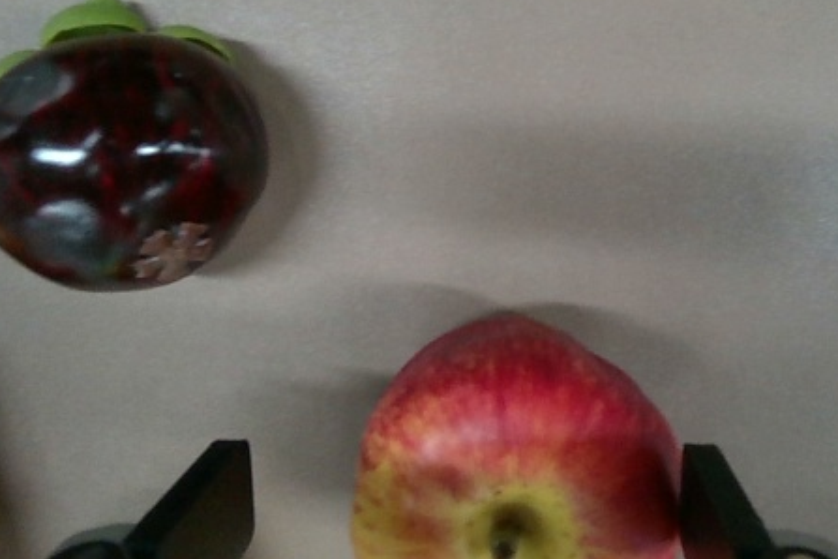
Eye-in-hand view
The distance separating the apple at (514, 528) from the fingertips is 2.5 centimeters.
